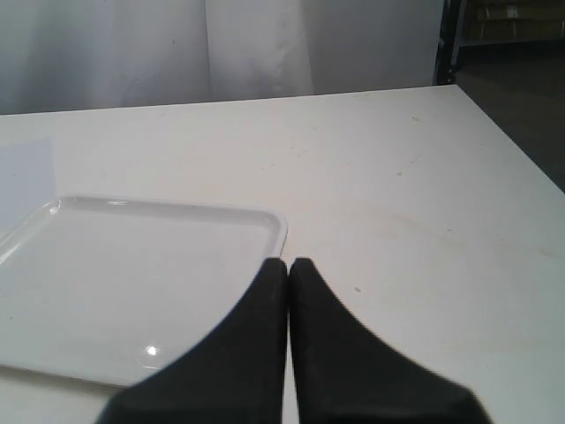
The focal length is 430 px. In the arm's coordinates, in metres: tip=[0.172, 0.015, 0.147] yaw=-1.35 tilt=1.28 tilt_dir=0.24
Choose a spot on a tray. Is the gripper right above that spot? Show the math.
Tray: at (115, 284)
Going straight down, the gripper lands: below the image
Offset right in the image: about -0.147 m
Offset up in the image: about 0.171 m
Image right, in the arm's axes = (cos(yaw), sin(yaw)) = (cos(-1.35), sin(-1.35)) = (0.219, -0.976)
Image up, in the arm's axes = (-sin(yaw), cos(yaw)) = (0.976, 0.219)
Move = offset right * image right + offset up * image up = -0.147 * (0.219, -0.976) + 0.171 * (0.976, 0.219) = (0.135, 0.181) m
Target = tip + move = (0.172, 0.015) + (0.135, 0.181) = (0.307, 0.196) m
Length of the move = sqrt(0.135^2 + 0.181^2) = 0.226 m
Lined up (within 0.02 m)? 0.226 >= 0.02, so no
